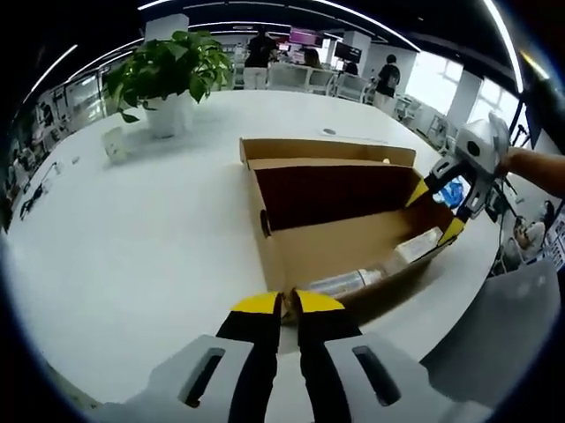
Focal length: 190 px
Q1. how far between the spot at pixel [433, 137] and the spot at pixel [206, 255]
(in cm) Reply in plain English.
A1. A straight line from the spot at pixel [433, 137] to the spot at pixel [206, 255] would be 545.6 cm long.

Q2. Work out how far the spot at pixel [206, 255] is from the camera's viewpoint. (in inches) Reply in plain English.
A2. The spot at pixel [206, 255] has a depth from the camera of 8.6 in.

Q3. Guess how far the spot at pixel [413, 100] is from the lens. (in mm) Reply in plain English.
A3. Measured from the camera, the spot at pixel [413, 100] is 3371 mm away.

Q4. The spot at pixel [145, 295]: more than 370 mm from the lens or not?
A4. No

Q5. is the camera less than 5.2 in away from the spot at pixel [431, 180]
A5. No

